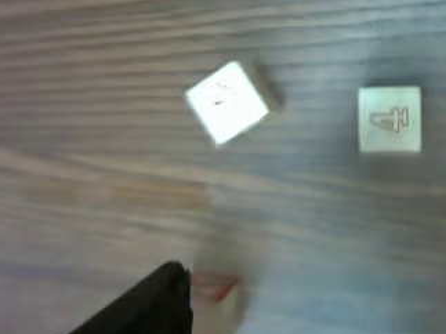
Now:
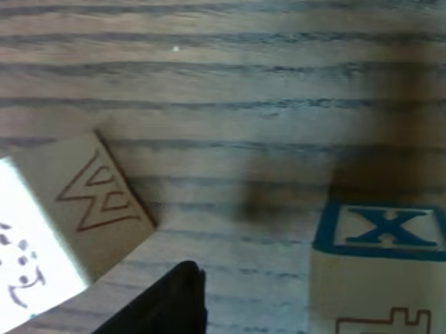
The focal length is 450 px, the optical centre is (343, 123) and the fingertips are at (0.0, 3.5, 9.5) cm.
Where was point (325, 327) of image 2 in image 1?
[365, 118]
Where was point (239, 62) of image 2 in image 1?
[320, 24]
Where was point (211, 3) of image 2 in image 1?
out of view
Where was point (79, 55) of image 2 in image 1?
[244, 27]
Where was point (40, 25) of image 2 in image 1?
[226, 15]
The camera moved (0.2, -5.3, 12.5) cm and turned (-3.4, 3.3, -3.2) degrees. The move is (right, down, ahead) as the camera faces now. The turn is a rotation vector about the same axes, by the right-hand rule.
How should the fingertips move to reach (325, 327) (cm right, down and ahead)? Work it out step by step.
In image 1: (365, 118)
Lens distortion: small
With the camera's turn undone = (365, 118) rotated by (3.4, -3.3, 3.2) degrees = (340, 92)
Shift in y = 92 - 327 = -235 px
Pixels from centre = 92 - 123 = -31 px
Depth = (focal length * move down - pixels from centre * move ahead) / shift = (450 * (-5.3) - (-31) * 12.5) / (-235) = (-2385 - (-387.5)) / (-235) = -1997.5 / (-235) = 8.5 cm
Right of the camera = (x - centre x) * depth / focal length = (325 - 343) * 8.5 / 450 = -0.3 cm
Down from the camera = (y - centre y) * depth / focal length = (327 - 123) * 8.5 / 450 = 3.9 cm
From the fingertips = (right, down, depth) - fingertips = (-0.3, 3.9, 8.5) - (0.0, 3.5, 9.5) = (-0.3, 0.4, -1.0) cm
Between the fingers? yes
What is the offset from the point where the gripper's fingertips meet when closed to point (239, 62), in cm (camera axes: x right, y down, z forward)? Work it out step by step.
In image 1: (320, 24)
Lens distortion: small
With the camera's turn undone = (320, 24) rotated by (3.4, -3.3, 3.2) degrees = (300, -7)
Shift in y = -7 - 62 = -69 px
Pixels from centre = -7 - 123 = -130 px
Depth = (focal length * move down - pixels from centre * move ahead) / shift = (450 * (-5.3) - (-130) * 12.5) / (-69) = (-2385 - (-1625)) / (-69) = -760 / (-69) = 11.0 cm
Right of the camera = (x - centre x) * depth / focal length = (239 - 343) * 11.0 / 450 = -2.5 cm
Down from the camera = (y - centre y) * depth / focal length = (62 - 123) * 11.0 / 450 = -1.5 cm
From the fingertips = (right, down, depth) - fingertips = (-2.5, -1.5, 11.0) - (0.0, 3.5, 9.5) = (-2.5, -5.0, 1.5) cm
Between the fingers? no
